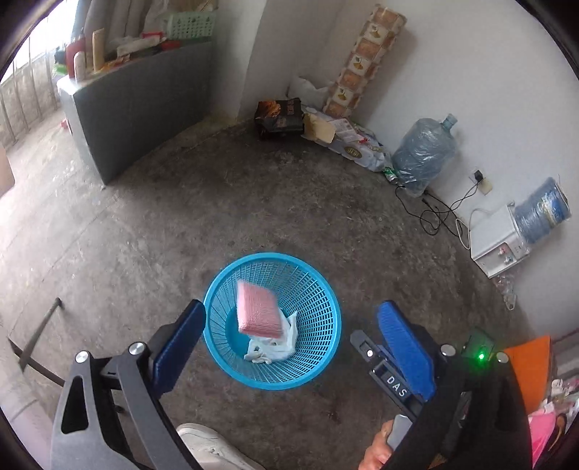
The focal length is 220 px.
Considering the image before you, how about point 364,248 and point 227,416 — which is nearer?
point 227,416

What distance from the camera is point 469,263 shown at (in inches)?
38.76

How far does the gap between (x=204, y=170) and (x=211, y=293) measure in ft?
1.814

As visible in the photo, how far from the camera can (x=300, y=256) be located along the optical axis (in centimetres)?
69.4

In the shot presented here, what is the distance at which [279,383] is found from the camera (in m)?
0.324

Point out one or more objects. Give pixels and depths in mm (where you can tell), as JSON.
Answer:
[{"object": "pink flat packet", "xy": [259, 307]}, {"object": "white shoe", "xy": [214, 448]}, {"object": "blue plastic mesh basket", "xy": [217, 347]}, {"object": "white dispenser", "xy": [499, 242]}, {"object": "grey cabinet", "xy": [145, 105], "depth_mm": 537}]

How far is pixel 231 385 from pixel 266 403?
0.101m

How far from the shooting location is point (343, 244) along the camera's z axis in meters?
0.763

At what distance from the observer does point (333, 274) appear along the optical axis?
0.697 metres

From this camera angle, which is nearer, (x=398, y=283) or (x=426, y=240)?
(x=398, y=283)

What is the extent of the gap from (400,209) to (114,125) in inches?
48.06

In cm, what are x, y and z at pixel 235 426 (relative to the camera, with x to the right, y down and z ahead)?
(-13.6, 46.4, 41.0)

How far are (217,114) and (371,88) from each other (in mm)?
844

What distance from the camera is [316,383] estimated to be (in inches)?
20.49

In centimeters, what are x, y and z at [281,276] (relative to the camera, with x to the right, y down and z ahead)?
(-1.7, 6.8, 45.3)

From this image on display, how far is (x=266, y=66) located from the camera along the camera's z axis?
754mm

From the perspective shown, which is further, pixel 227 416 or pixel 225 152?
pixel 225 152

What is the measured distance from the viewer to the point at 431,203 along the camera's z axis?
1.098 metres
